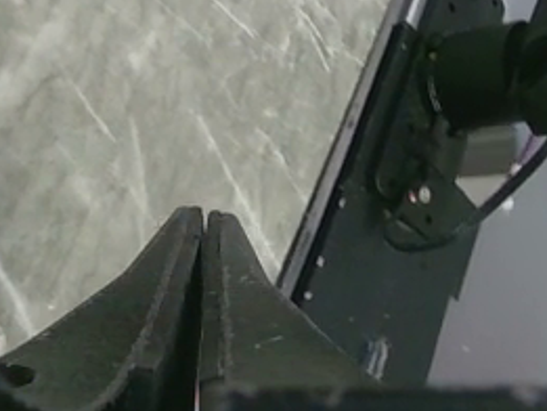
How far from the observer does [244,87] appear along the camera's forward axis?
0.426 m

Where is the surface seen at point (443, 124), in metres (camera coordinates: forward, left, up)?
(0.520, -0.107, 0.052)

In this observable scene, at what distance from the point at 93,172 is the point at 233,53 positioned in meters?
0.107

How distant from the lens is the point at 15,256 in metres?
0.334

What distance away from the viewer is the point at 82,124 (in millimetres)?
358

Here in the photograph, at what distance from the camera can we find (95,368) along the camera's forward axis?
7.9 cm

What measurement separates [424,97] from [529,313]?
19.5 centimetres

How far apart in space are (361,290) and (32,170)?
0.696 feet

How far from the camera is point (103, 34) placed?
0.367m

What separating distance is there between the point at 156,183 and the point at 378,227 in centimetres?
15.7

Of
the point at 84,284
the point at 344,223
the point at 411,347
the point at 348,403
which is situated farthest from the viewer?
the point at 411,347

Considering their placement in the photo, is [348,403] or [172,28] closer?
[348,403]

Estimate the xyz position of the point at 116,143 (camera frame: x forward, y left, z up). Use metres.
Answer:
(0.370, 0.071, 0.028)

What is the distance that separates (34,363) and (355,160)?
404 mm

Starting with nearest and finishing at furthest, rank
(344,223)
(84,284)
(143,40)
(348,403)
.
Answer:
(348,403), (84,284), (143,40), (344,223)

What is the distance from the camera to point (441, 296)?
0.526m

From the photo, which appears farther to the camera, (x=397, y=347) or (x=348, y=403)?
(x=397, y=347)

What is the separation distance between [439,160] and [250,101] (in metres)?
0.146

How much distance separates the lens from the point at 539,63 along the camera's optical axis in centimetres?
44.8

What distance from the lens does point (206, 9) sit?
1.345 feet

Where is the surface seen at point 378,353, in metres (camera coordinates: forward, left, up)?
(0.480, -0.059, -0.083)

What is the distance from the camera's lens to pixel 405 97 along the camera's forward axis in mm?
503
